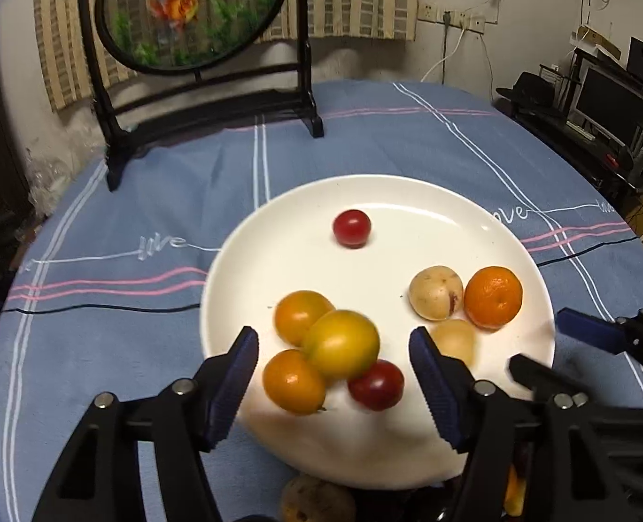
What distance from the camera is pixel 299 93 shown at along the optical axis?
1.379 ft

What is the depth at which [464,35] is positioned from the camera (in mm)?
831

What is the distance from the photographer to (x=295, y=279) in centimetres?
22.7

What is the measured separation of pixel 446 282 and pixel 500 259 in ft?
0.260

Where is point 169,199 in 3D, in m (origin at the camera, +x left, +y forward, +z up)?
(0.184, 0.309, 0.073)

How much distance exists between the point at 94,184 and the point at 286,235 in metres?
0.379

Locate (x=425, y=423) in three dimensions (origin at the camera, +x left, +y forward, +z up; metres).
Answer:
(-0.064, 0.151, -0.102)

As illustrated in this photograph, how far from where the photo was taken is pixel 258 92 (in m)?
0.410

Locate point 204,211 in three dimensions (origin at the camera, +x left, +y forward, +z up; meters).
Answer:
(0.127, 0.292, 0.053)

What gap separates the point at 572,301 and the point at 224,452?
31.8cm

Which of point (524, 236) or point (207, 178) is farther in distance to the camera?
point (207, 178)

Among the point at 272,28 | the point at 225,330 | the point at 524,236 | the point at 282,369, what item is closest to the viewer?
the point at 282,369

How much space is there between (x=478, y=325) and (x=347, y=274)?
0.109 metres

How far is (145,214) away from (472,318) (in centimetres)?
34.9

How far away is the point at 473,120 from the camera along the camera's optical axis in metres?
0.429

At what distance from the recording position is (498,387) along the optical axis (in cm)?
6.9

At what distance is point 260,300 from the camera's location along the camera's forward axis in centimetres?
21.4

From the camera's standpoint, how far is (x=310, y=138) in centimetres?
41.5

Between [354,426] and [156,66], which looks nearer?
[354,426]

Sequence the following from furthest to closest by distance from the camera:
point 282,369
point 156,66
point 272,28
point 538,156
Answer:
point 272,28 > point 538,156 > point 156,66 > point 282,369

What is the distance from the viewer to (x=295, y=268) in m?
0.233

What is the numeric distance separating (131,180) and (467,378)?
0.469 metres

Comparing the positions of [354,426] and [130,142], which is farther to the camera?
[130,142]
